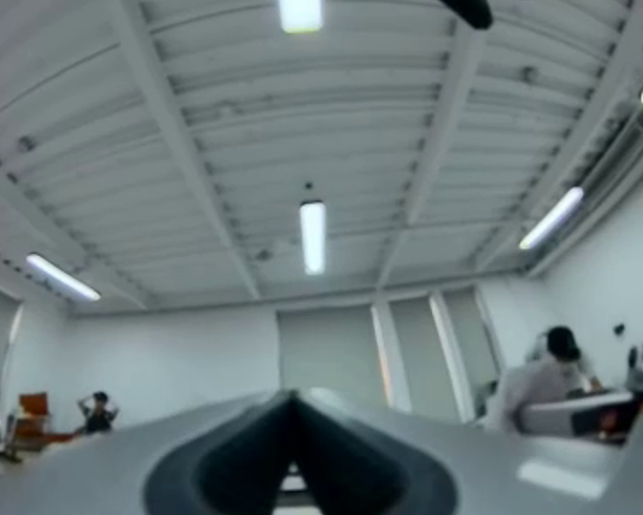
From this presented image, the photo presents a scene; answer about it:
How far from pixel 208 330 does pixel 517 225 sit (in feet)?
15.195

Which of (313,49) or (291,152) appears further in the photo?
(291,152)

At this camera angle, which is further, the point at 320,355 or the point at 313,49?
the point at 320,355

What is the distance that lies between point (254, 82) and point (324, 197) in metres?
1.243

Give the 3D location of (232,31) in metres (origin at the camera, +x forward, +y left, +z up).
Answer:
(1.146, 0.464, 1.290)

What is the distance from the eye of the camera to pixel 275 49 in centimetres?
128.7

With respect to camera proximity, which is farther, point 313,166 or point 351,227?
point 351,227

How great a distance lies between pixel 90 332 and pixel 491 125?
622.2 cm

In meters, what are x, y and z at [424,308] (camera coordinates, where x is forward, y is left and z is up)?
(4.091, -1.683, -0.819)

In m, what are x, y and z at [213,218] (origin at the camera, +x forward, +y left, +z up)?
(2.141, 0.945, 0.350)

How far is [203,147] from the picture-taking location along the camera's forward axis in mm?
1757

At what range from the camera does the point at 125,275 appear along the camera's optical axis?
309.3cm

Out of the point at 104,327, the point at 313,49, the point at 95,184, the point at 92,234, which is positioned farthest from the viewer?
the point at 104,327

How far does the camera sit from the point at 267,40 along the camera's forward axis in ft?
4.046

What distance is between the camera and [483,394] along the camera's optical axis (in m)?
3.413

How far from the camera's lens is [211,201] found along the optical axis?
200.1 cm

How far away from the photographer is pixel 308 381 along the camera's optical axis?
137.04 inches

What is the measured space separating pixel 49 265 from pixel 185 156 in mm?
2255

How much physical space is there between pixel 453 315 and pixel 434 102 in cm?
338.7

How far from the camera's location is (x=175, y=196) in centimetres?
210.2

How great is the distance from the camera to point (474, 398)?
3381 millimetres

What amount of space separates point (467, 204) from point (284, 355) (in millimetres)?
3158

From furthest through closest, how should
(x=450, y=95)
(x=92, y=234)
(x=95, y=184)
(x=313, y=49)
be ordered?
(x=92, y=234)
(x=95, y=184)
(x=450, y=95)
(x=313, y=49)
